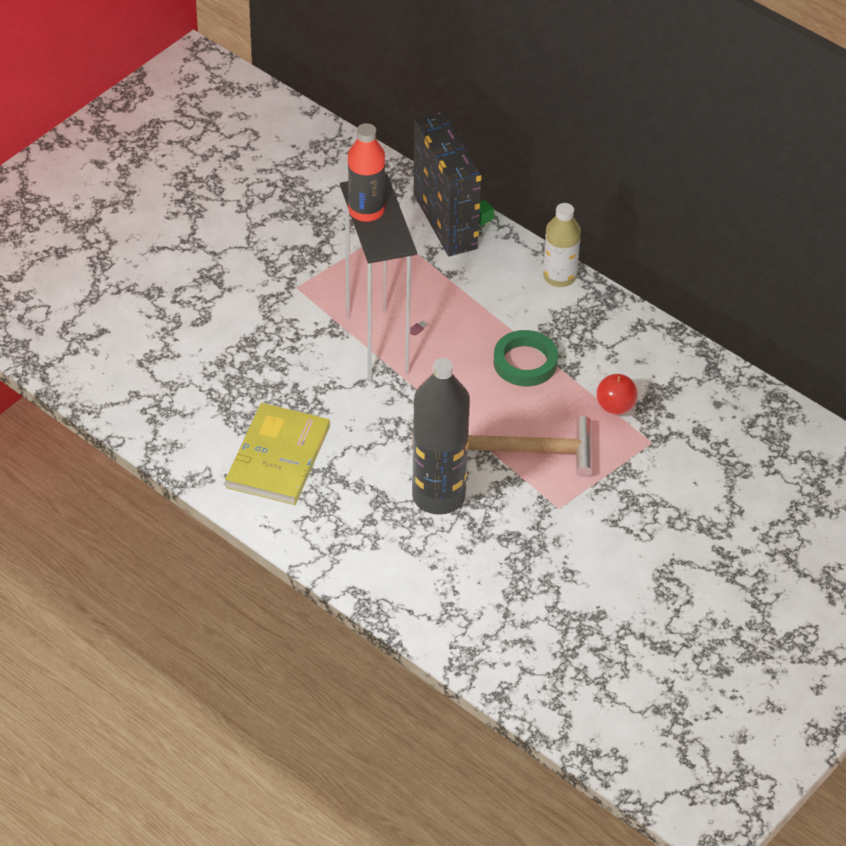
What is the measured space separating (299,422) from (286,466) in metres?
0.097

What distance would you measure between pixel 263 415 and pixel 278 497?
0.548 ft

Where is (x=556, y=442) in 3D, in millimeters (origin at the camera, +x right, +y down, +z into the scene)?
(219, 31, 4269)

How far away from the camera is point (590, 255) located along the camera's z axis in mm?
4851

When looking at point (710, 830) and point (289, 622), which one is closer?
point (710, 830)

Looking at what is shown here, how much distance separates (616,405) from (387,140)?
1.006 m

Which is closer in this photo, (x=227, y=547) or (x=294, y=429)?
(x=294, y=429)

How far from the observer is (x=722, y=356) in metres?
4.437

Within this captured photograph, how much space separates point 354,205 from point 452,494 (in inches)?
19.39

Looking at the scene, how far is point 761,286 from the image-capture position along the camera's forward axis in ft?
14.987

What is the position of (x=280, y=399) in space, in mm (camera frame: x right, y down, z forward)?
(-239, -39, 4355)

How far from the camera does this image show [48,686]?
4704 mm

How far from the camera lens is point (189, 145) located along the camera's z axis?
15.620 feet

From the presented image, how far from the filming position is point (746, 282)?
15.061 feet

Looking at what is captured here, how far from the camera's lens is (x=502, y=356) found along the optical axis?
4.395 meters

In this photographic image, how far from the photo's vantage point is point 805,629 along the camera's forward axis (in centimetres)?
405.8

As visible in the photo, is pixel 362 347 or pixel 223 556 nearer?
pixel 362 347
